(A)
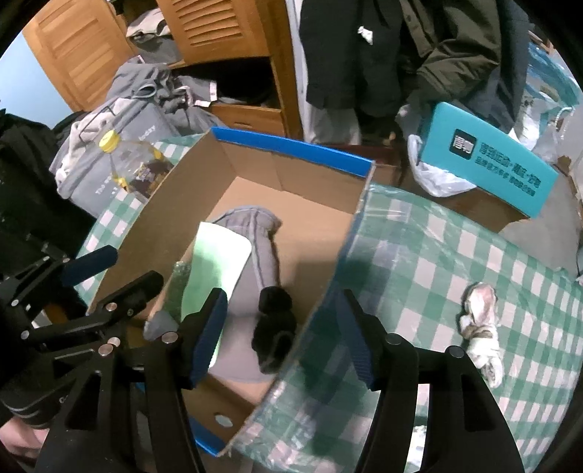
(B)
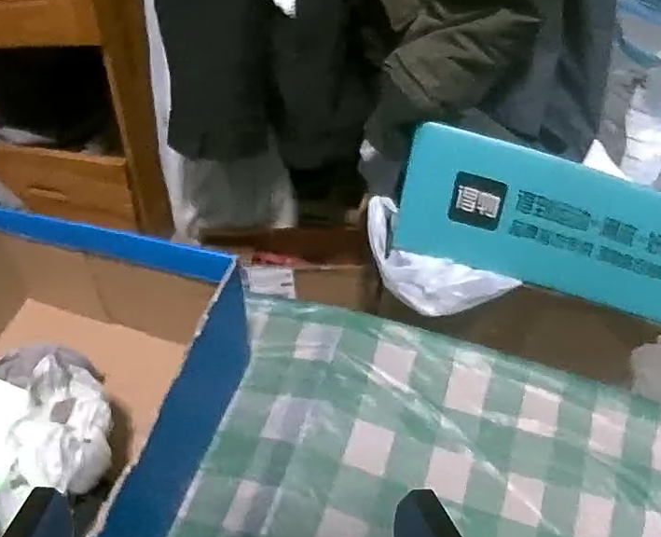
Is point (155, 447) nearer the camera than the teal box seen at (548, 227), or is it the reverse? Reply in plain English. From the camera's viewpoint, the closer of point (155, 447) and the teal box seen at (548, 227) is point (155, 447).
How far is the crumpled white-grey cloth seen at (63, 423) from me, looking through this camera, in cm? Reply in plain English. The crumpled white-grey cloth seen at (63, 423) has a depth from the camera of 30.1 cm.
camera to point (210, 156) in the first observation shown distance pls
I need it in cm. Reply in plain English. Judging by eye, point (210, 156) in the first observation shown is 30.2 cm from the camera.
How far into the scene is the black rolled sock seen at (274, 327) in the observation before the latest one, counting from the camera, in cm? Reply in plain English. The distance between the lens and the black rolled sock seen at (274, 327) in the observation before the latest one is 20.1 cm.
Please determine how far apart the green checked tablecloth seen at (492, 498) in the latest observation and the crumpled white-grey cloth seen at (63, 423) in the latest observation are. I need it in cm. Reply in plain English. The green checked tablecloth seen at (492, 498) in the latest observation and the crumpled white-grey cloth seen at (63, 423) in the latest observation sit about 28.6 cm from each other.
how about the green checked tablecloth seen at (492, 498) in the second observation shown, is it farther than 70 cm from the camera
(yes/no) no
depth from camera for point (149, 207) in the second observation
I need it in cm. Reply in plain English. Relative to the camera, point (149, 207) in the second observation sits at a depth of 93.9 cm.
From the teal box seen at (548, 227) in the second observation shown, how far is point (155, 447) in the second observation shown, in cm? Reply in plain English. The distance separating the teal box seen at (548, 227) in the second observation shown and point (155, 447) in the second observation shown is roughly 43.1 cm.
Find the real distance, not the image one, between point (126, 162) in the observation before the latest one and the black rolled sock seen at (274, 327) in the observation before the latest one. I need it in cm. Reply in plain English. The estimated distance from the black rolled sock seen at (274, 327) in the observation before the latest one to point (126, 162) in the observation before the latest one is 27.7 cm.
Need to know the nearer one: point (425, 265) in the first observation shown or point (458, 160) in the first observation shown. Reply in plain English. Comparing point (425, 265) in the first observation shown and point (458, 160) in the first observation shown, the smaller distance from the camera belongs to point (425, 265) in the first observation shown.
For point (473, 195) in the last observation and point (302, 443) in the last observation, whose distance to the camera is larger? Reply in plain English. Of the pair point (473, 195) in the last observation and point (302, 443) in the last observation, the one farther out is point (473, 195) in the last observation.
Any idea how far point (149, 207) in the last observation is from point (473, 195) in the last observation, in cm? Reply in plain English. The direct distance between point (149, 207) in the last observation and point (473, 195) in the last observation works out to 59.0 cm.
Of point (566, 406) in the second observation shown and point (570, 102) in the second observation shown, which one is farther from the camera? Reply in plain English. Measured from the camera, the farther of point (570, 102) in the second observation shown and point (566, 406) in the second observation shown is point (570, 102) in the second observation shown.
